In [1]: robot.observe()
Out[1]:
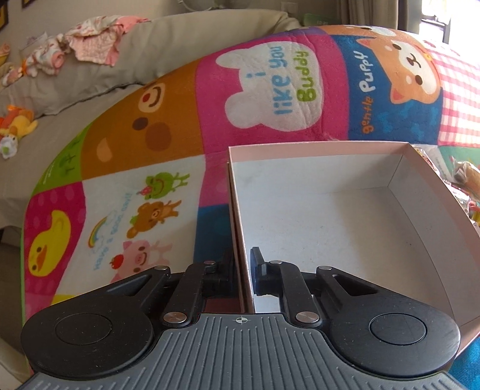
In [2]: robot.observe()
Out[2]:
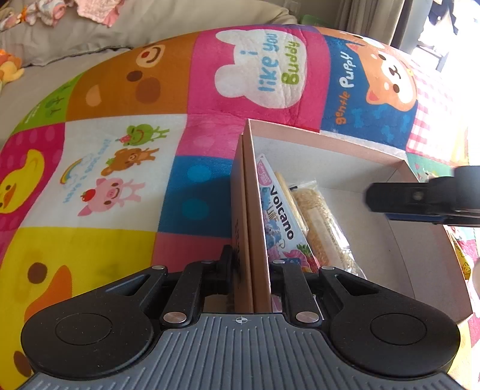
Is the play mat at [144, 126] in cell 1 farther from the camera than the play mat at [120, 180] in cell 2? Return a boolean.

true

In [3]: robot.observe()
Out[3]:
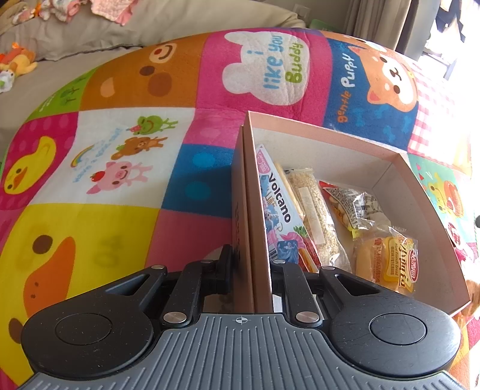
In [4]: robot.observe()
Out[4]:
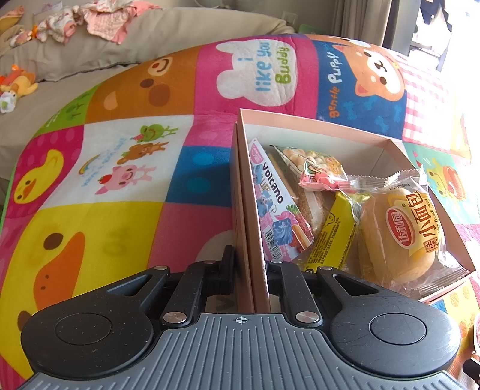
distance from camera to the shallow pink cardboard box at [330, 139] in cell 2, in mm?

193 mm

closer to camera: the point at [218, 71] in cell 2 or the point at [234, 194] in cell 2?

the point at [234, 194] in cell 2

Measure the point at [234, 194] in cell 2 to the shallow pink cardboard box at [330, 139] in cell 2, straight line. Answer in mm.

105 mm

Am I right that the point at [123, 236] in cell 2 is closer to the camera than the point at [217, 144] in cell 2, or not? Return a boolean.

true

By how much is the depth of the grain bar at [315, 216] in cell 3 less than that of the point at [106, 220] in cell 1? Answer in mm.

78 mm

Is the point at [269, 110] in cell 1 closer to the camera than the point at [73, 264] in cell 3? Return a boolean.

false

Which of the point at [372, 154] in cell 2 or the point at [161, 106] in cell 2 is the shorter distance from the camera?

the point at [372, 154] in cell 2

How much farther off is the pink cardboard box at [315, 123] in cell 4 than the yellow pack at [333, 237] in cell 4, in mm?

65 mm

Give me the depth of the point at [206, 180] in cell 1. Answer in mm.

259 mm

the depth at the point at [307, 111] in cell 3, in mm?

319 mm

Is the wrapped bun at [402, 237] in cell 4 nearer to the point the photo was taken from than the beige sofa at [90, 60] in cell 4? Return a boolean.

true

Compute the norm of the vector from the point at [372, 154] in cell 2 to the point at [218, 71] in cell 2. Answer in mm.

222 mm

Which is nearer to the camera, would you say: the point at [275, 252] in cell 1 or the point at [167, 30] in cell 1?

the point at [275, 252] in cell 1

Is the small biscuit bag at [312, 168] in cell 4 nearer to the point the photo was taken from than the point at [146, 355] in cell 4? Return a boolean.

false

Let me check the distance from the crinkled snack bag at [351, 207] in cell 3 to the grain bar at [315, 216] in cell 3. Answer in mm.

50 mm

